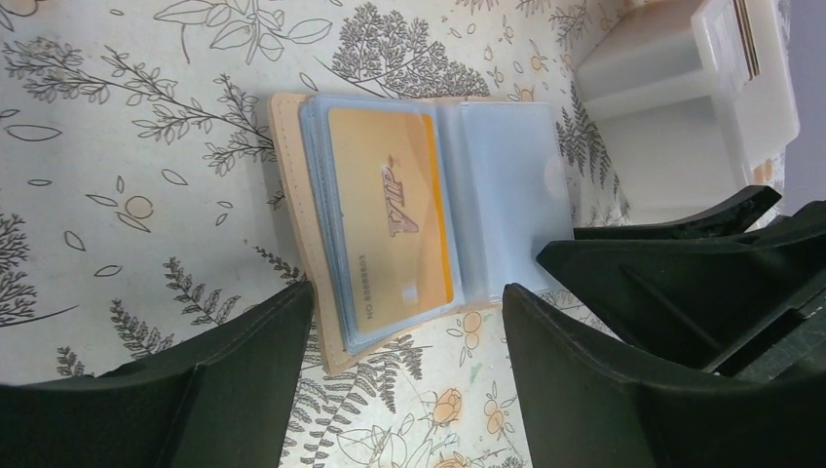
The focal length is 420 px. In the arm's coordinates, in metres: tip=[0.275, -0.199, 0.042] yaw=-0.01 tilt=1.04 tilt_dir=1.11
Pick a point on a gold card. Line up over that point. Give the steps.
Gold card: pixel (386, 155)
Going straight down, the gripper lands at: (378, 286)
Error right in the picture ≈ 0.003 m
Error up in the picture ≈ 0.052 m
Picture right, in the arm's axes = (cos(yaw), sin(yaw)) = (cos(-0.01), sin(-0.01)) = (1.000, -0.010)
Picture up, in the arm's axes = (-sin(yaw), cos(yaw)) = (0.010, 1.000)
Move = error right × picture right + error up × picture up = 0.003 × (1.000, -0.010) + 0.052 × (0.010, 1.000) = (0.004, 0.052) m
New position = tip + move = (0.275, -0.199) + (0.004, 0.052) = (0.279, -0.147) m
Length of the move = √(0.004² + 0.052²) = 0.052 m
Lined up already (within 0.02 m)? 0.052 ≥ 0.02, so no
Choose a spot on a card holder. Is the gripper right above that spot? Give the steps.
Card holder: pixel (426, 190)
Going straight down, the gripper lands at: (378, 286)
Error right in the picture ≈ 0.025 m
Error up in the picture ≈ 0.040 m
Picture right, in the arm's axes = (cos(yaw), sin(yaw)) = (cos(-0.01), sin(-0.01)) = (1.000, -0.010)
Picture up, in the arm's axes = (-sin(yaw), cos(yaw)) = (0.010, 1.000)
Move = error right × picture right + error up × picture up = 0.025 × (1.000, -0.010) + 0.040 × (0.010, 1.000) = (0.025, 0.040) m
New position = tip + move = (0.275, -0.199) + (0.025, 0.040) = (0.300, -0.159) m
Length of the move = √(0.025² + 0.040²) = 0.047 m
Lined up (within 0.02 m)? 0.047 ≥ 0.02, so no
